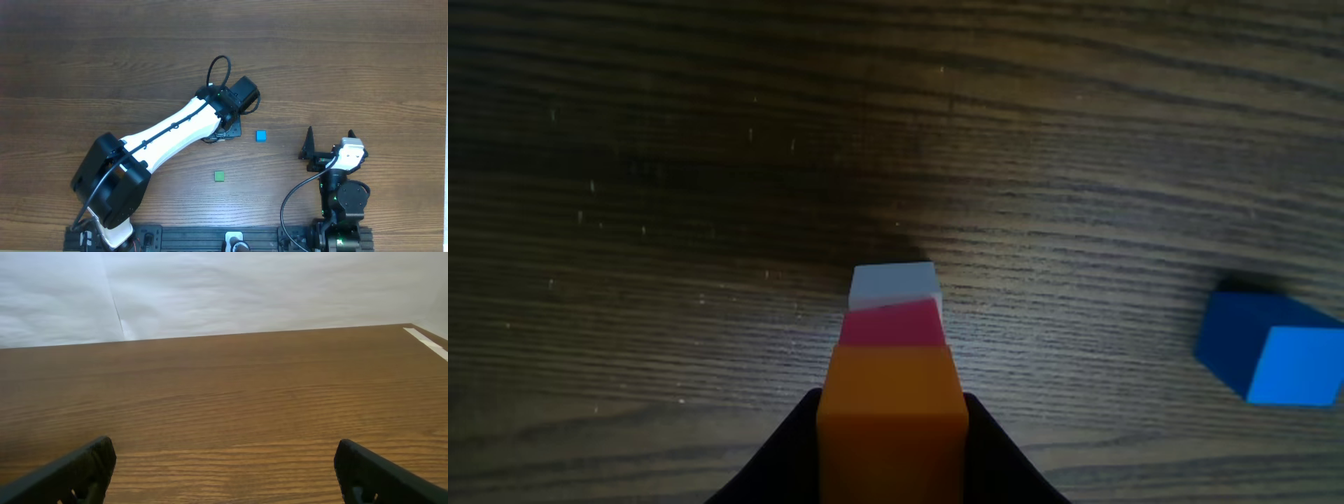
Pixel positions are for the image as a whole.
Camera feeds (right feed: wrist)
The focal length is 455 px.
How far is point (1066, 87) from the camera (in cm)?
13.4
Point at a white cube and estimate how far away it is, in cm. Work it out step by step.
Location: (893, 284)
Edge pixels: (852, 283), (940, 289)
Apparent span = sqrt((940 - 852)^2 + (289 - 283)^2) = 88 px
Real span: about 2.6 cm
Depth = focal length * real span / apparent span = 455 * 2.6 / 88 = 13.4 cm
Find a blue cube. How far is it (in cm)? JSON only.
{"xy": [1272, 347], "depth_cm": 13.0}
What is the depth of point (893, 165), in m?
0.141
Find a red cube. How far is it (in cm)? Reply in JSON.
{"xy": [892, 323], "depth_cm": 11.3}
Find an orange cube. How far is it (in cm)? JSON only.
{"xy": [890, 406], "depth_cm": 8.1}
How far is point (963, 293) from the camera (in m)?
0.153
